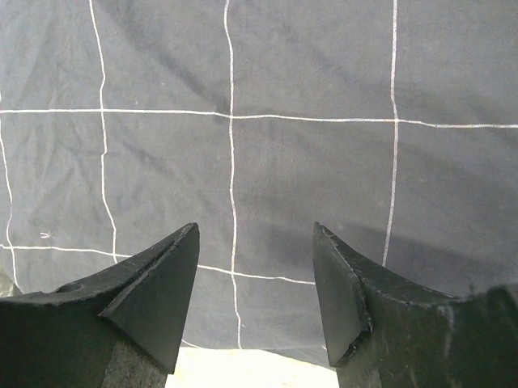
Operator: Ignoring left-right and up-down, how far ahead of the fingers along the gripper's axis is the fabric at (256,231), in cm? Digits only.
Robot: 2.4
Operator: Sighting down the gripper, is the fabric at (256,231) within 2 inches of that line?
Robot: Yes
